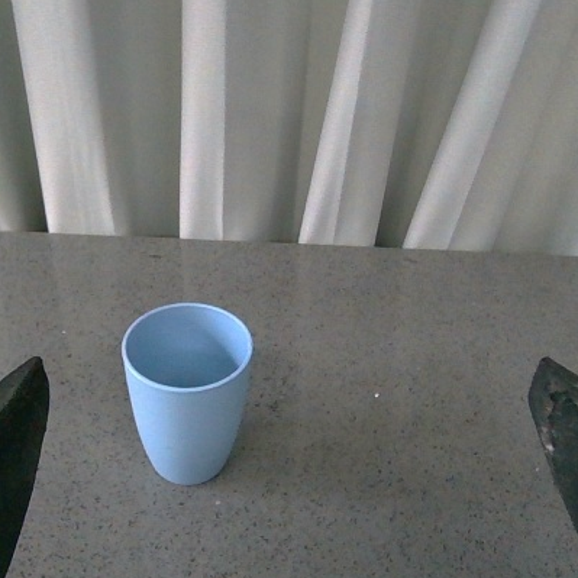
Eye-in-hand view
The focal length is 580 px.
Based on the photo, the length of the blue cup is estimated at 0.116 meters.
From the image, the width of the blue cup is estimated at 0.072 meters.
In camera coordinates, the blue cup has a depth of 0.310 meters.
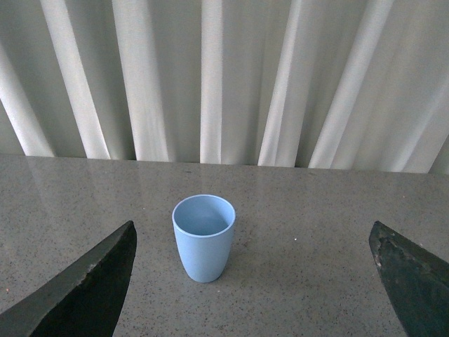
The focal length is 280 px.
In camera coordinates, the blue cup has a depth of 0.309 meters.
